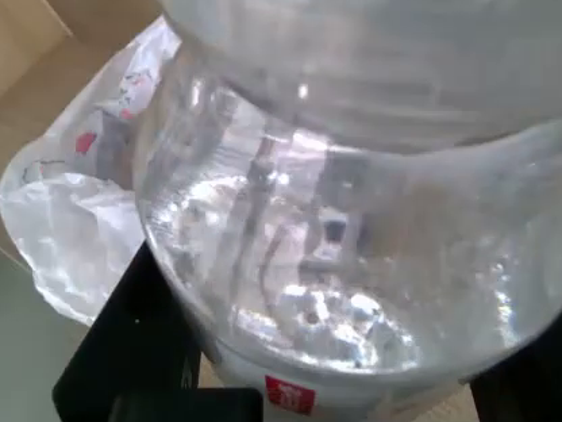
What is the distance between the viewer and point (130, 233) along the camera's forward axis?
35.1 centimetres

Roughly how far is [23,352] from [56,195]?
3.805 feet

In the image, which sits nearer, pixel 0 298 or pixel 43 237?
pixel 43 237

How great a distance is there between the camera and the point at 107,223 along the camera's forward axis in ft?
1.192

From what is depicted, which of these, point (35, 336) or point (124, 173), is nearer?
point (124, 173)

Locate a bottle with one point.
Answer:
[377,227]

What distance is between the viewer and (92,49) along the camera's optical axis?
2.281 ft

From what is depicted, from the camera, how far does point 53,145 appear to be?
1.482ft

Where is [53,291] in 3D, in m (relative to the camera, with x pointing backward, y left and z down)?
(-0.411, 0.212, 0.075)

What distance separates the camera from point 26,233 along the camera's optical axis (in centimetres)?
38.6

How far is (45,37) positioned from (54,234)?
0.487m

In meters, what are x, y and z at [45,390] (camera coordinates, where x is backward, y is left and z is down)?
(-1.214, 0.648, 0.493)

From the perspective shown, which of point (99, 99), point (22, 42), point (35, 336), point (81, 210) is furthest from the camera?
point (35, 336)

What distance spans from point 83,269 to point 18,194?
0.106 m

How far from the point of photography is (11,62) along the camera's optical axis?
689 mm

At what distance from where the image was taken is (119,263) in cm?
34.9

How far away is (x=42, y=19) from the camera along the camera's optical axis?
0.697 m

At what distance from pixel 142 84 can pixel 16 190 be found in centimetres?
16.0
